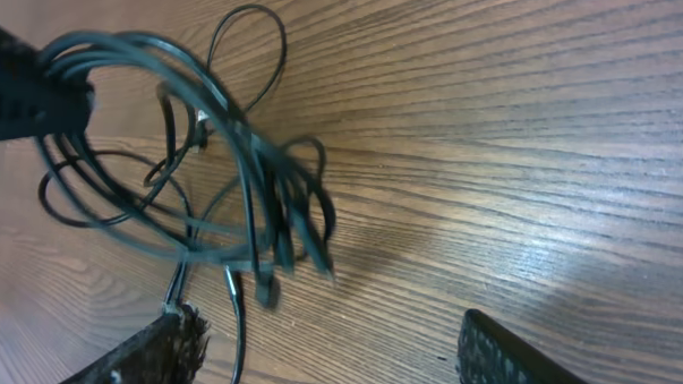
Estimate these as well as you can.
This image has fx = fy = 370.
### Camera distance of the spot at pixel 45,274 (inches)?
20.0 inches.

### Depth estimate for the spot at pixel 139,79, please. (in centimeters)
44.0 centimeters.

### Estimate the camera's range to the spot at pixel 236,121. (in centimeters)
14.5 centimeters.

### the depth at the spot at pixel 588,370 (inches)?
6.4 inches.

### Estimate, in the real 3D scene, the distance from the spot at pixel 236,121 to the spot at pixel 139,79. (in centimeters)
37.4 centimeters.

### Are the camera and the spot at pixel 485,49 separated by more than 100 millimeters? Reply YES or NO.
YES.

